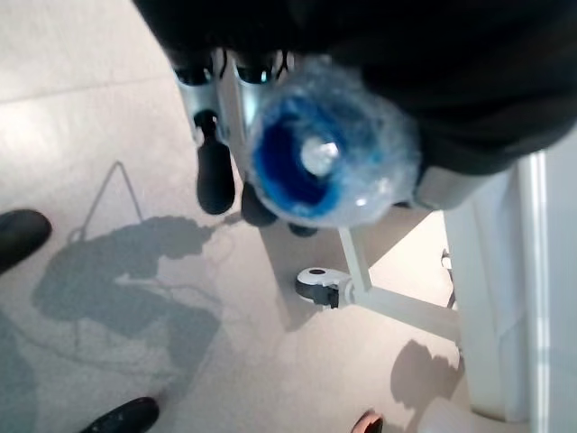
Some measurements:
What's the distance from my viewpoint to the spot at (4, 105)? Depth: 0.416m.
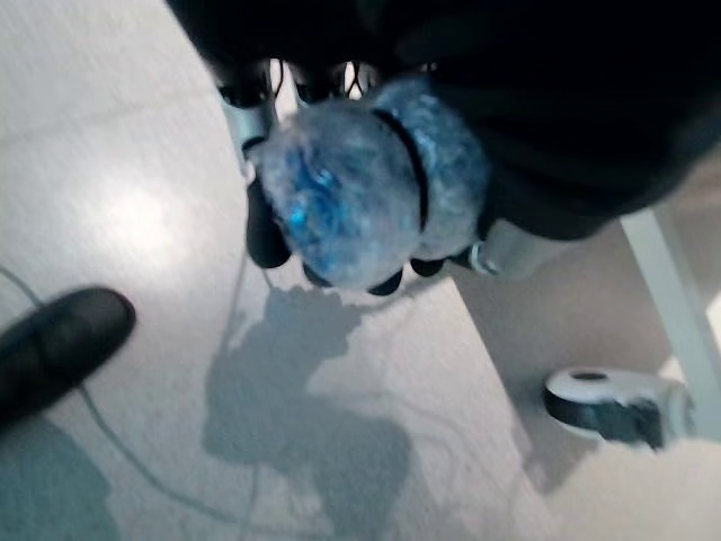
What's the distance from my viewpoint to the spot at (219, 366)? Depth: 0.358m.
